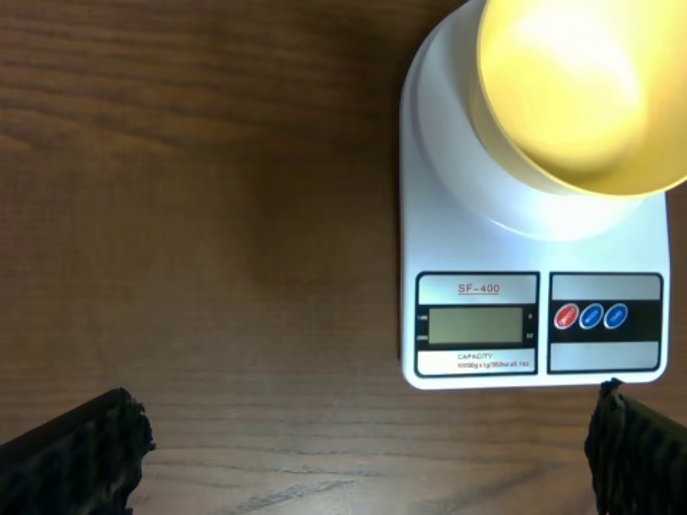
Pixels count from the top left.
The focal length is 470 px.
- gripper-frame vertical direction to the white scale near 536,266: down
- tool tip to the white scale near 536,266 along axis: 0.150 m
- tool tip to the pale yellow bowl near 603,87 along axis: 0.185 m
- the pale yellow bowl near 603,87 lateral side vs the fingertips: right
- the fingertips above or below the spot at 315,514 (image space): above
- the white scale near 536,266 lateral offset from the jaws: right by 0.089 m
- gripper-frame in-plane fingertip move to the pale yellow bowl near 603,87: right by 0.122 m / up by 0.046 m
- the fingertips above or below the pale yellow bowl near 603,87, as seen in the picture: below
